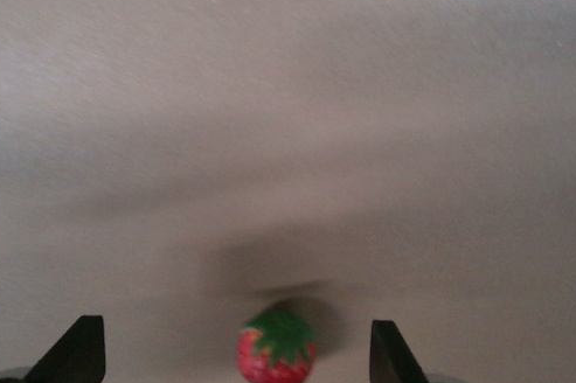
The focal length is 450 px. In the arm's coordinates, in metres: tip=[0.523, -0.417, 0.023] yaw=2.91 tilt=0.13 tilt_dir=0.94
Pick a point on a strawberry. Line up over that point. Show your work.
Strawberry: pixel (277, 339)
Spot straight below the gripper: (244, 313)
Offset right in the picture ≈ 0.013 m
Offset up in the picture ≈ -0.004 m
Picture right, in the arm's axes = (cos(yaw), sin(yaw)) = (cos(2.91), sin(2.91)) = (-0.973, 0.230)
Picture up, in the arm's axes = (-sin(yaw), cos(yaw)) = (-0.230, -0.973)
Move = offset right × picture right + offset up × picture up = 0.013 × (-0.973, 0.230) + (-0.004) × (-0.230, -0.973) = (-0.012, 0.007) m
Goal = tip + move = (0.523, -0.417) + (-0.012, 0.007) = (0.511, -0.410) m
Distance to move = √((-0.012)² + 0.007²) = 0.014 m
Lined up before the move (within 0.02 m)? 0.014 < 0.02, so yes
